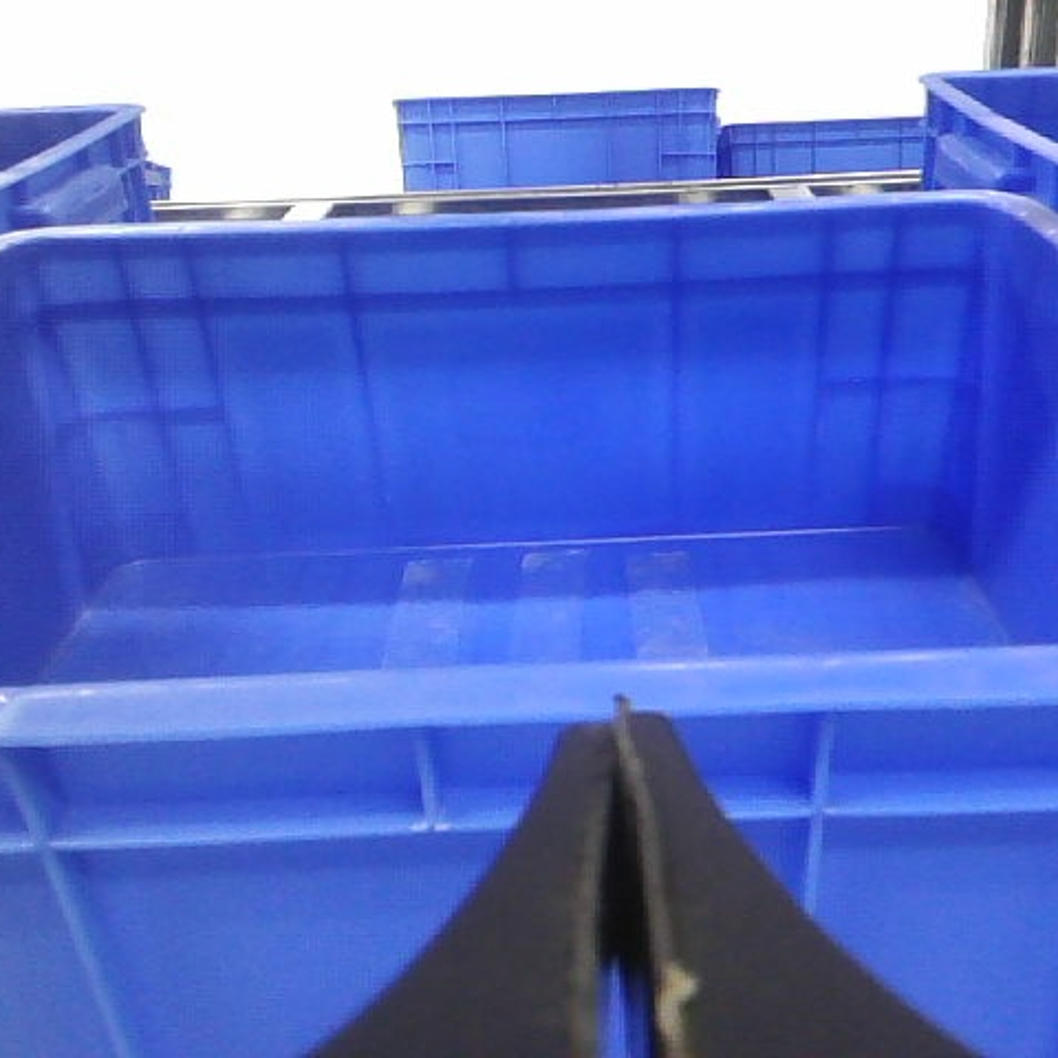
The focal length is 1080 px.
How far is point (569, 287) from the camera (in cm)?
44.1
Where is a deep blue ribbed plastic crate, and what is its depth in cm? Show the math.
Position in the image: (585, 137)
Opposite edges: (403, 146), (718, 133)
Apparent size = √((718 - 403)² + (146 - 133)²) = 315 px
Physical size ≈ 35.2 cm
Depth = focal length × physical size / apparent size = 1080 × 35.2 / 315 = 120.7 cm
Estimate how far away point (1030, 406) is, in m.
0.401
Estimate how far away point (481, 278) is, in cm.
43.9
